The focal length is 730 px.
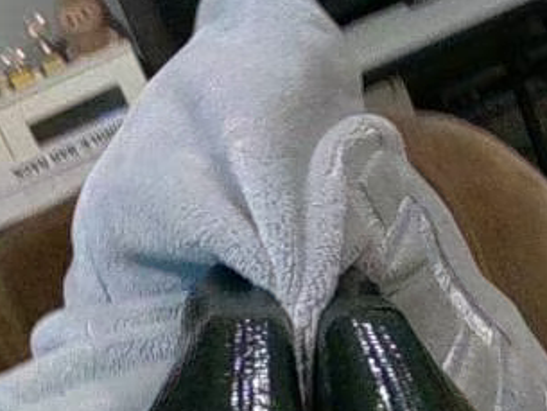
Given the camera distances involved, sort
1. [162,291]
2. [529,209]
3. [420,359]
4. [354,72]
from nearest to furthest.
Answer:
1. [420,359]
2. [162,291]
3. [354,72]
4. [529,209]

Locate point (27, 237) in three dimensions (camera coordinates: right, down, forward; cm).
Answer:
(-30.2, 3.9, 87.0)

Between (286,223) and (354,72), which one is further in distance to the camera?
(354,72)

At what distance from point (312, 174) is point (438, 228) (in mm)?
31

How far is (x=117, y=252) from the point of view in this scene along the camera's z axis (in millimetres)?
118

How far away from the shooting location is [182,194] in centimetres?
10.6

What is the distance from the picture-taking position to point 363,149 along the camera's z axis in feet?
0.352

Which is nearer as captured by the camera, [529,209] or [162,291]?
[162,291]

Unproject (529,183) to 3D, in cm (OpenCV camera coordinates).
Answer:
(19.4, -1.6, 56.9)

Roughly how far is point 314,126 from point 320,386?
1.79 inches

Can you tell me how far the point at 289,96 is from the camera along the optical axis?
0.113 metres

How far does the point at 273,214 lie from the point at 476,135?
58.2 cm

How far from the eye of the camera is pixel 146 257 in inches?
4.38

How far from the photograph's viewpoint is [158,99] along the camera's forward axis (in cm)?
13.6

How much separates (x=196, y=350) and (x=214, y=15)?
9.6cm

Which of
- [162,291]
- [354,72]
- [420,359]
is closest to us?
[420,359]

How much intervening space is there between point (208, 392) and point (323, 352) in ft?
0.050

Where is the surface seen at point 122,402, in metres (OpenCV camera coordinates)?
(-0.020, 0.026, 0.093)

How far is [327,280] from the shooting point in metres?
0.087

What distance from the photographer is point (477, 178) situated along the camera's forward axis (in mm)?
587

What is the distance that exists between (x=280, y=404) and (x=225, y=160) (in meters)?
0.046

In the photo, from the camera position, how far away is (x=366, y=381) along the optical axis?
0.070m
